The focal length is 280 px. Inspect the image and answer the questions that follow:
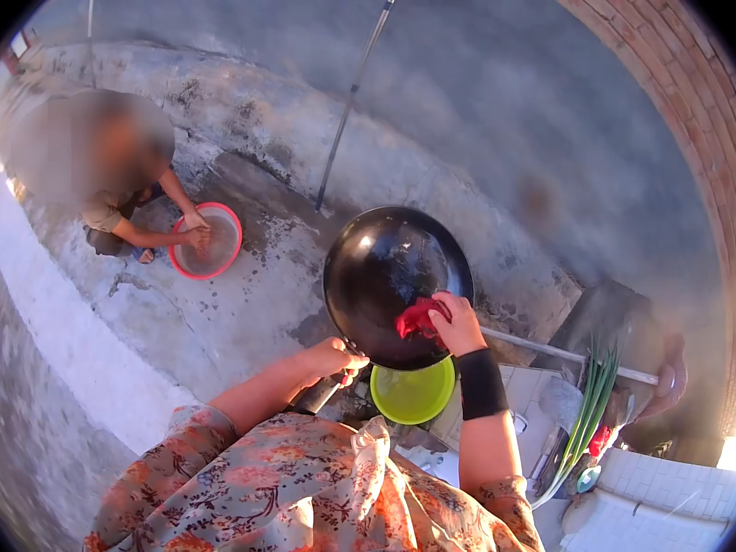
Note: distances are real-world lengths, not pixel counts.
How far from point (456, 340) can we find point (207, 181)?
57.22 inches

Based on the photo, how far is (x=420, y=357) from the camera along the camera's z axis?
0.498 m

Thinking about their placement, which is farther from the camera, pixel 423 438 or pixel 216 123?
pixel 216 123

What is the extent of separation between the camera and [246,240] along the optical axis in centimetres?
124.1

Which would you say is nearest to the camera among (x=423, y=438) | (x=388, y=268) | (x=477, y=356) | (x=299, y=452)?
(x=299, y=452)

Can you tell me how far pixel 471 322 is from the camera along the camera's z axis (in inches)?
15.84

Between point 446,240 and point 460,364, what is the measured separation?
10.69 inches

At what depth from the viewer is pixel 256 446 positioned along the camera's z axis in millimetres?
219

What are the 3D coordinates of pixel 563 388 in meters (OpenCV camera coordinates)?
(0.563, 0.311, 0.618)

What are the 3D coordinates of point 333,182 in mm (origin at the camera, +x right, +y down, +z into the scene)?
(-172, -468, 1349)

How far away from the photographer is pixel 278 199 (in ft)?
4.530

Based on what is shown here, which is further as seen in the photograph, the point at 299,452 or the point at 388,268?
the point at 388,268

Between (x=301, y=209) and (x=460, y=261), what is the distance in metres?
1.039

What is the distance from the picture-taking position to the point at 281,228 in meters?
1.310

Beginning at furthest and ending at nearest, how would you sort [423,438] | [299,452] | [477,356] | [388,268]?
[423,438] → [388,268] → [477,356] → [299,452]

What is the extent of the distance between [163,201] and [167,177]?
9.72 inches

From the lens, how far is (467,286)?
0.561m

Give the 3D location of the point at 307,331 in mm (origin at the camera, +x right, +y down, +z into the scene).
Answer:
(-268, 244, 1214)

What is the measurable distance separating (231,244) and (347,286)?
844 millimetres

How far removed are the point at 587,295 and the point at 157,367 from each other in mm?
2234

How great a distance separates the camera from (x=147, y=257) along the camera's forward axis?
3.475 feet

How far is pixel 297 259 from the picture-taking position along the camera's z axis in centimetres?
128.9

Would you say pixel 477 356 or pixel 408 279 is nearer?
pixel 477 356
